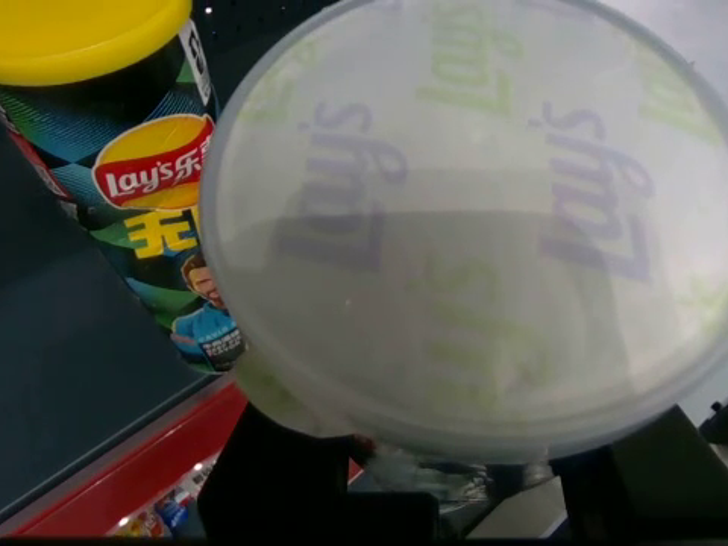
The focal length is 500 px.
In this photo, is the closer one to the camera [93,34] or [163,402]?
[93,34]

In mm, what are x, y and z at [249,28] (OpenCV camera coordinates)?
(-109, -238, 496)

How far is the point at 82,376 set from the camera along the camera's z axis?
29.9 cm

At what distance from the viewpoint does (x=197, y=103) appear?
170 millimetres

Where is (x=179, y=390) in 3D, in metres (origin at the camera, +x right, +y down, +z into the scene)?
(-0.104, 0.067, 0.291)

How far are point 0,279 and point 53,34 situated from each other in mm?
262

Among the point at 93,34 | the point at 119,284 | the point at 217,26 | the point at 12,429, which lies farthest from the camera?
the point at 217,26

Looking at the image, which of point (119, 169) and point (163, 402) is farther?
point (163, 402)

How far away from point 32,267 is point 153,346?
0.358 ft

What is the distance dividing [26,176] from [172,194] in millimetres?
275

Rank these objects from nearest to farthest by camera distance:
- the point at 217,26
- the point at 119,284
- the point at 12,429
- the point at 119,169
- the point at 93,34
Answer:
1. the point at 93,34
2. the point at 119,169
3. the point at 12,429
4. the point at 119,284
5. the point at 217,26

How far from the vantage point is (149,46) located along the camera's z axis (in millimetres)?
142

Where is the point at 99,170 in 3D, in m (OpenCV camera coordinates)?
(-0.085, -0.033, 0.170)

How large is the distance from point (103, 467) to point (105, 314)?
3.73 inches

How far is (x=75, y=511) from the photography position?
10.58 inches

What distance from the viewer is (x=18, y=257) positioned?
13.77 inches

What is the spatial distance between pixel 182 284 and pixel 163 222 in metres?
0.038

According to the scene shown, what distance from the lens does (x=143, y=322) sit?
0.318m

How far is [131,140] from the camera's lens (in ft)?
0.533

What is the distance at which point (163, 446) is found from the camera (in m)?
0.283

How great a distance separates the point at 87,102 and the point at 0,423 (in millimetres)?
223

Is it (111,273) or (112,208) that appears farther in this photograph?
(111,273)

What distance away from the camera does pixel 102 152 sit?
16.3 centimetres
